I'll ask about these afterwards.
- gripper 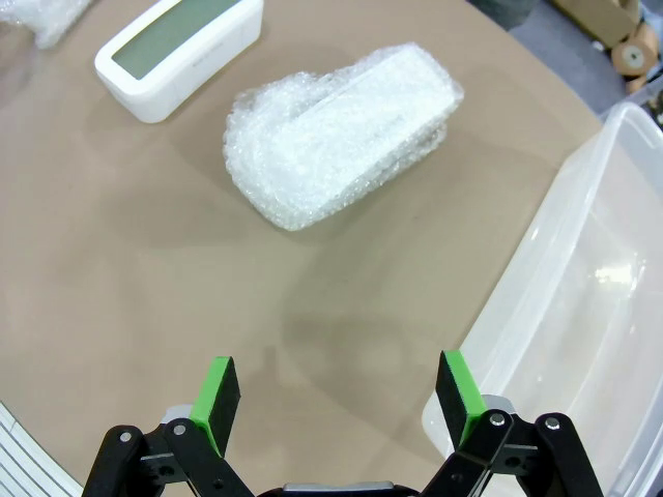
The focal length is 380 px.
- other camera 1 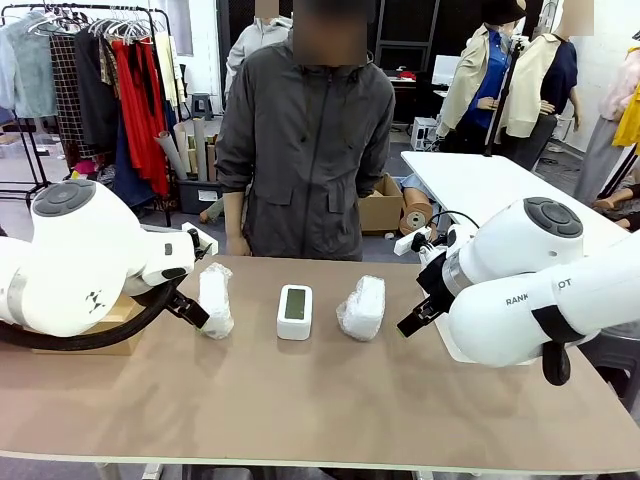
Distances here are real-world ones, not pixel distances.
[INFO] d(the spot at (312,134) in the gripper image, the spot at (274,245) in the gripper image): 9.7 centimeters
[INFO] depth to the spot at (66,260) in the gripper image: 23.8 centimeters
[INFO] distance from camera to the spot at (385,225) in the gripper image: 27.9 centimeters
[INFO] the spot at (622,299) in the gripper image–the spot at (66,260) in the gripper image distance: 50.9 centimeters
